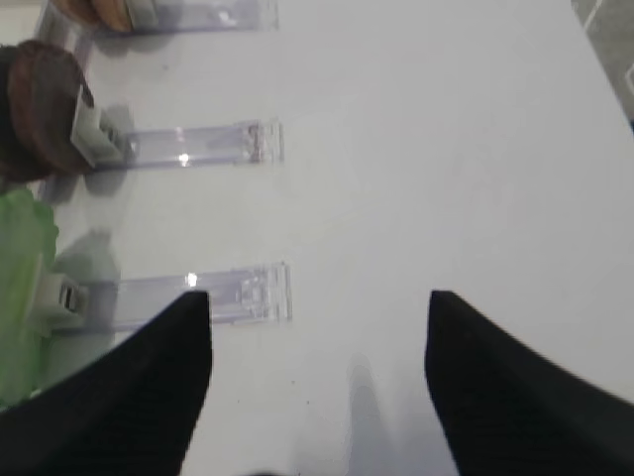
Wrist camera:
Question: What's the camera depth reading for point (x=174, y=165) (cm)? Return JSON.
Answer: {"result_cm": 36.6}

Question: What's the camera depth reading for point (x=15, y=362) (cm)? Return JSON.
Answer: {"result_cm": 25.8}

Question: What's the camera depth reading for point (x=298, y=338) (cm)? Return JSON.
Answer: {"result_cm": 30.1}

Question: What's the camera depth reading for point (x=316, y=312) (cm)? Return JSON.
Answer: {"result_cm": 30.9}

